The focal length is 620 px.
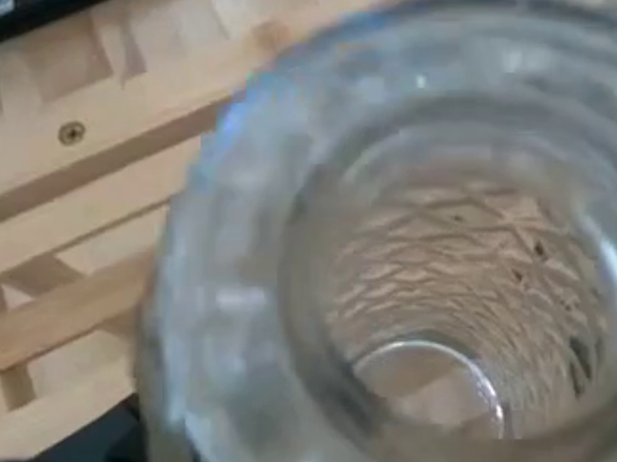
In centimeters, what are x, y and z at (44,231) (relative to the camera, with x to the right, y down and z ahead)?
(-7.5, 0.1, 18.7)

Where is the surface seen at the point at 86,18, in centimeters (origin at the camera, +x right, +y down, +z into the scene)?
(-14.6, -14.1, 43.4)

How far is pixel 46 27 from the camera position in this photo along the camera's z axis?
1.428ft

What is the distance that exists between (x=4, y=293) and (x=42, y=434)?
0.04 metres

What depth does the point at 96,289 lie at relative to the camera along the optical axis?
17.9 cm

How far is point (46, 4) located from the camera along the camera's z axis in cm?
42.6

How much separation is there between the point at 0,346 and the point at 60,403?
24 millimetres

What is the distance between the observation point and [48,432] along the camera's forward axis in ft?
0.54

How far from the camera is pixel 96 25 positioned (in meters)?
0.43

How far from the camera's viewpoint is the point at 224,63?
20.2cm

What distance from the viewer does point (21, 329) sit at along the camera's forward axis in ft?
0.58

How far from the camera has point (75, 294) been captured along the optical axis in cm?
17.9

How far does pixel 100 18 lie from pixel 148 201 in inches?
11.58

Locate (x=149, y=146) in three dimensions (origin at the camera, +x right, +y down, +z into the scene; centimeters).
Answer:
(-4.8, -2.6, 19.7)

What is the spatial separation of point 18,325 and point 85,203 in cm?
3.9

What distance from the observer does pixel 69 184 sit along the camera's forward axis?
0.645ft
